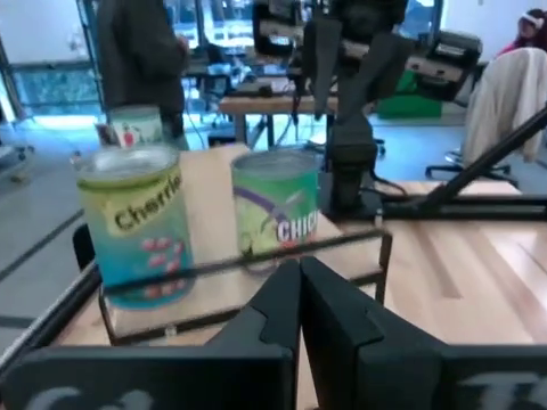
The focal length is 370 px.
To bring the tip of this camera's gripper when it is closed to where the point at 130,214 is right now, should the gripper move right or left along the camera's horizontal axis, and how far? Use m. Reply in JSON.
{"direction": "left", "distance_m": 0.094}

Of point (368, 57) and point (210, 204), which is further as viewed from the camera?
point (210, 204)

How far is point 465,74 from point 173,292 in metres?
0.284

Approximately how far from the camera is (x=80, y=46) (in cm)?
404.6

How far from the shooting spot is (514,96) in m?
2.341

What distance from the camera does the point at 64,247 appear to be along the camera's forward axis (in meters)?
2.197

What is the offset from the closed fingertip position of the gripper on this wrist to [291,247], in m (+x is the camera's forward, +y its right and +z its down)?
(0.152, 0.005, 0.010)

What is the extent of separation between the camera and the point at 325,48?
0.305m

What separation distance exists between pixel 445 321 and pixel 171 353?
1.543ft

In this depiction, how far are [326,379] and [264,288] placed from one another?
0.023 m

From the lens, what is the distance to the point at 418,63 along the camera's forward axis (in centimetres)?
30.9

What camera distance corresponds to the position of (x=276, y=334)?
6.2cm

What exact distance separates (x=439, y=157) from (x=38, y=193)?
133.53 inches

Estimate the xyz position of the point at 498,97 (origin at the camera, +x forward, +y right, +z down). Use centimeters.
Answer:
(237.4, 142.6, -68.3)

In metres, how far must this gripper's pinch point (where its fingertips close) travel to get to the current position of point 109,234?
0.160

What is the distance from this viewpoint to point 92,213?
224 mm

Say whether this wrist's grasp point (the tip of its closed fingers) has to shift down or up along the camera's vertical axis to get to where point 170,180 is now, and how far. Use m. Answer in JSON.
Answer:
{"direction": "up", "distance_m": 0.036}

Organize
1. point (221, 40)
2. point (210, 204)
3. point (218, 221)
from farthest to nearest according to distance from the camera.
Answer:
point (221, 40), point (210, 204), point (218, 221)

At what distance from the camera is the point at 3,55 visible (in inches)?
158.50

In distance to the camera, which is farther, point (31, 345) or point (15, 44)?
point (15, 44)

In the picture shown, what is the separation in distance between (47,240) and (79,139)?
2.462 m

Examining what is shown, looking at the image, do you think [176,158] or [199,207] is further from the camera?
[199,207]

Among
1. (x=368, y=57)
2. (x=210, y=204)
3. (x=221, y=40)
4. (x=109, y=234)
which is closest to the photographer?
(x=109, y=234)

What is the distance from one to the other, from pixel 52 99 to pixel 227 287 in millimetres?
4970

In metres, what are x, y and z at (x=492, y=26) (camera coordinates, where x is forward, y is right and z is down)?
(3.637, 2.129, -1.733)

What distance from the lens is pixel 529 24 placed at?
300.1 cm

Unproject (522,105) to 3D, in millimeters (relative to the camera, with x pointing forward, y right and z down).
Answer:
(2299, 1526, -612)
